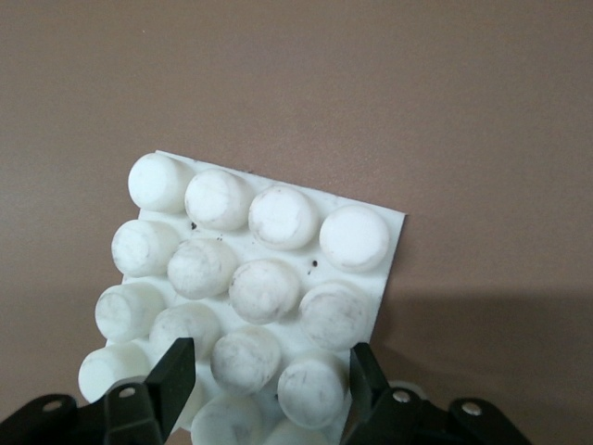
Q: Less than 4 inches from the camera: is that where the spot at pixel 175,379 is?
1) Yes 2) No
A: 2)
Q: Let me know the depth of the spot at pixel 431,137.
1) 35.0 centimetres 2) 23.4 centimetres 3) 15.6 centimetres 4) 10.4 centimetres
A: 3)
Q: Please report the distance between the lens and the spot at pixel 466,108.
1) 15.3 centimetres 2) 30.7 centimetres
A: 1)
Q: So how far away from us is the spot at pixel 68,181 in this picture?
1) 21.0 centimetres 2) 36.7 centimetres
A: 1)
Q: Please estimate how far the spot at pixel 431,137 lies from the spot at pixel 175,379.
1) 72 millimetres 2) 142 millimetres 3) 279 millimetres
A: 2)
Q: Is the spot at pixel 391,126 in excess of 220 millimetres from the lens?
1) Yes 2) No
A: 2)
